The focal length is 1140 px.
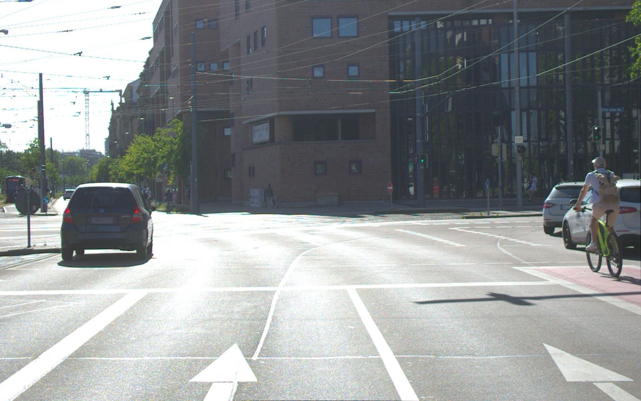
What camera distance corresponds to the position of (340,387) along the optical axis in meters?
8.52

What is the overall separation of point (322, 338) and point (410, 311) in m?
2.24

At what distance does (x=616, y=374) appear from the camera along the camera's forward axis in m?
8.99

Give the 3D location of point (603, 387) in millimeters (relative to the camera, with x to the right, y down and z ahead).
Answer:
(2110, 1402, 8464)

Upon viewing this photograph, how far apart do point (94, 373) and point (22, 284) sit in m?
8.03

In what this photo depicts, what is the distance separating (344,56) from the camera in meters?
78.7

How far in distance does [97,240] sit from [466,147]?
57.3 meters

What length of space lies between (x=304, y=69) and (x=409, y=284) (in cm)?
6308

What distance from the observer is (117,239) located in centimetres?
2163

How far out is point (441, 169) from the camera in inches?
3058

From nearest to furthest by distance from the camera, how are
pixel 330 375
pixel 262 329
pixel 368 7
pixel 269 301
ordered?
1. pixel 330 375
2. pixel 262 329
3. pixel 269 301
4. pixel 368 7

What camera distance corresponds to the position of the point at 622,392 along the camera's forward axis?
824 cm

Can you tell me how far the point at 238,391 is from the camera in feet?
27.3

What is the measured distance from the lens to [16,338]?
11.1 metres

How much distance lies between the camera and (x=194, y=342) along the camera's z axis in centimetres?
1077

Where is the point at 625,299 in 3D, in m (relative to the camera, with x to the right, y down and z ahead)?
(3.84, 1.28, 14.32)

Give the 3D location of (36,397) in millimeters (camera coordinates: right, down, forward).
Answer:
(-1963, 1392, 7975)

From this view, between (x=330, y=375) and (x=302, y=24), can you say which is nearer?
(x=330, y=375)

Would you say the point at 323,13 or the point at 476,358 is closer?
the point at 476,358

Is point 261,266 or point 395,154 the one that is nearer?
point 261,266

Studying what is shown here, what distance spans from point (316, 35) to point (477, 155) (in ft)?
45.2

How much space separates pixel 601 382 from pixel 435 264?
11795 mm

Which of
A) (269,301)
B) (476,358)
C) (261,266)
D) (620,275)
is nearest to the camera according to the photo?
(476,358)
